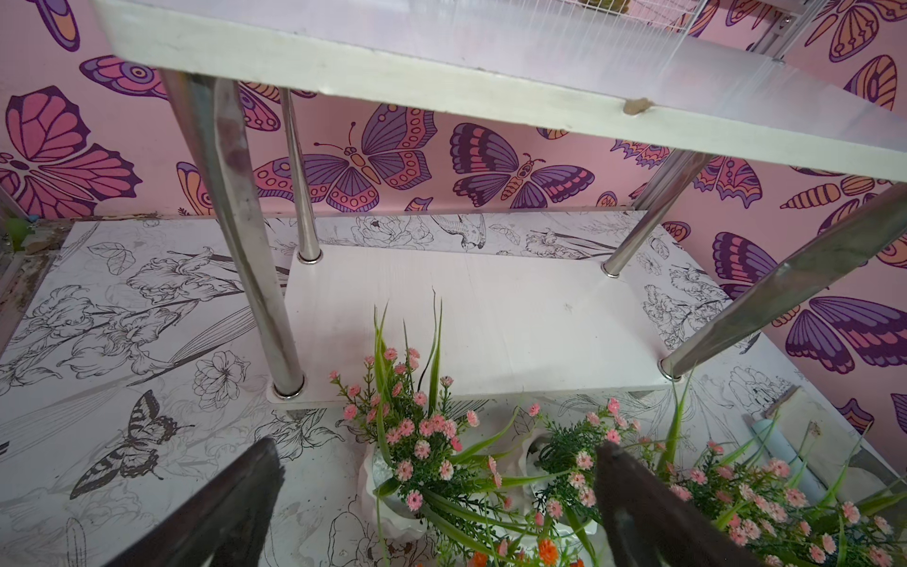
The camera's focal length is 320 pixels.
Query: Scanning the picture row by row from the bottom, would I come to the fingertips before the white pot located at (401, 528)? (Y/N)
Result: N
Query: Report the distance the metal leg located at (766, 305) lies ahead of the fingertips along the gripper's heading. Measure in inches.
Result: 8.1 in
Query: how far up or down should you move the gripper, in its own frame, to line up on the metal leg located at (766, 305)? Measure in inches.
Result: down: 3.0 in
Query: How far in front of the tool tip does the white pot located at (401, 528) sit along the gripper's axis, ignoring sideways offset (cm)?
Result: 7.3 cm
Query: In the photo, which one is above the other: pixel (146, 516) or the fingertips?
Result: the fingertips
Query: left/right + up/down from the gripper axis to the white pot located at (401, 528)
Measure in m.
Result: left: 0.028 m; down: 0.182 m
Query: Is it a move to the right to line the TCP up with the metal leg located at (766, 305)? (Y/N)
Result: Y
